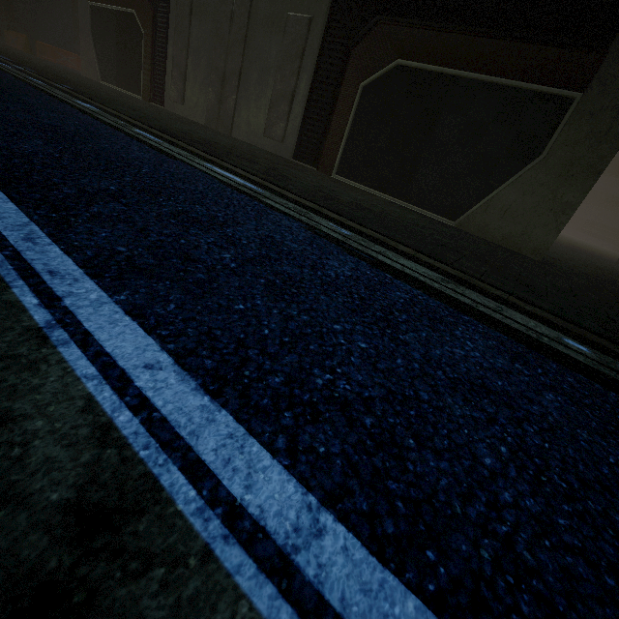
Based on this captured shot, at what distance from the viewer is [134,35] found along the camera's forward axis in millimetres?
14008

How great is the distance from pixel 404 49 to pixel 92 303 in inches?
392

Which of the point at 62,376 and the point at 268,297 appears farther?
the point at 268,297

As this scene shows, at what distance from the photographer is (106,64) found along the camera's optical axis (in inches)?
622

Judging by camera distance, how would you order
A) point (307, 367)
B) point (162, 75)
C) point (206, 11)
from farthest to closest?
point (162, 75)
point (206, 11)
point (307, 367)

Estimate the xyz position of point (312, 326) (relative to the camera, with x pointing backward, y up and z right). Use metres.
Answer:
(-1.89, -0.10, 0.02)

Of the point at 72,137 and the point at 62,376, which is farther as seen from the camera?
the point at 72,137

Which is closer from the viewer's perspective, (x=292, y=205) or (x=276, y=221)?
(x=276, y=221)

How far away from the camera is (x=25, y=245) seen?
1718 mm

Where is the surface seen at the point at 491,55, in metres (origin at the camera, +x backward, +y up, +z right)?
(-7.02, 5.76, 4.13)

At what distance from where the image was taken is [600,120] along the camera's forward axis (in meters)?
6.29

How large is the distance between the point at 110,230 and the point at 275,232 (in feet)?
5.03

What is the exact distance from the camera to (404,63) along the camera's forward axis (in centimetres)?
804

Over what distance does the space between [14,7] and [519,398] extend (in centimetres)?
3369

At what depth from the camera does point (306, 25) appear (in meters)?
9.27

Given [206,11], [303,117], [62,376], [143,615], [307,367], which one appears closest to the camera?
[143,615]

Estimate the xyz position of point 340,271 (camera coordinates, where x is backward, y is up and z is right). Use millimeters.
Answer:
(-2867, 354, 291)

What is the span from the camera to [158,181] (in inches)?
143

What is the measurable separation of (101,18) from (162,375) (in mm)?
22310

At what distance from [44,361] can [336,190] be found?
283 inches

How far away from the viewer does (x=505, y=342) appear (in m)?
2.58

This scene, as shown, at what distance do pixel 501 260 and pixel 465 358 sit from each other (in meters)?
4.63

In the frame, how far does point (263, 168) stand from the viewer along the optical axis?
22.4 ft
